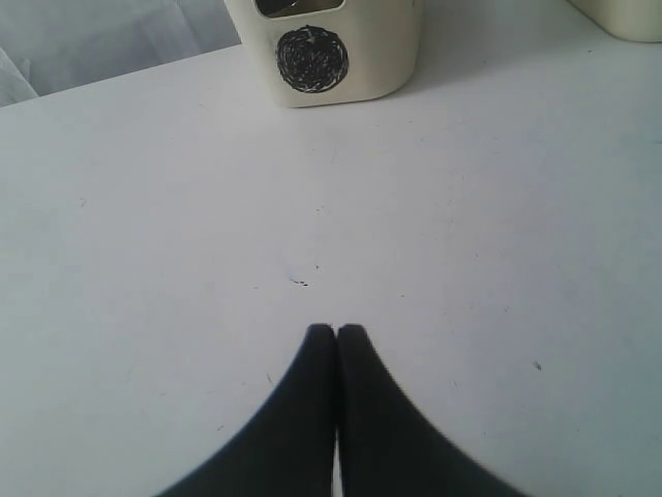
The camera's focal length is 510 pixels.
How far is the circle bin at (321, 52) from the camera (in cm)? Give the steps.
True span ≈ 15.5 cm
Opposite edges: (249, 53), (417, 53)
Apparent span = 417 − 249 = 168 px
Distance from the camera = focal length × true span ÷ apparent span = 510 × 15.5 ÷ 168 = 47.1 cm
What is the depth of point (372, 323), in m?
0.288
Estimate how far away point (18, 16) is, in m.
0.714
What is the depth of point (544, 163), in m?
0.360
